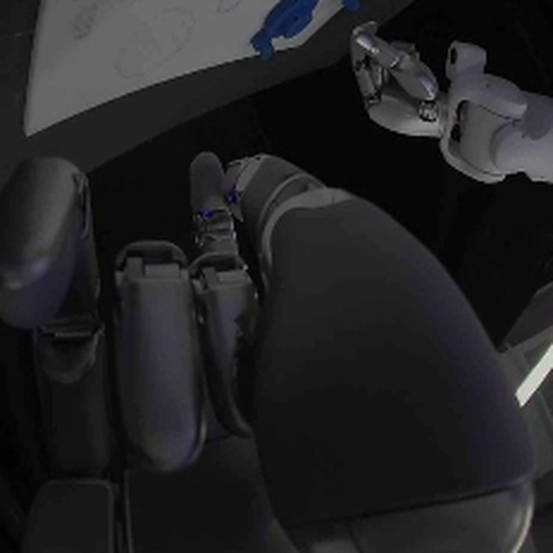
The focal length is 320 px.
The z-distance from the camera to the surface at <496, 225> is 88.6 cm.
Between the surface at <196, 103> and the surface at <496, 225>, the distance is 96.5 cm.
Measured from the camera, the surface at <84, 113> is 21.6 cm away.
From where the picture was taken, the surface at <227, 79> is about 38.4 cm away.
Relative to the camera, the surface at <117, 132> sits at a depth of 29.4 cm.
Between the surface at <465, 234> and the surface at <215, 20>, the more distant from the lens is the surface at <465, 234>.
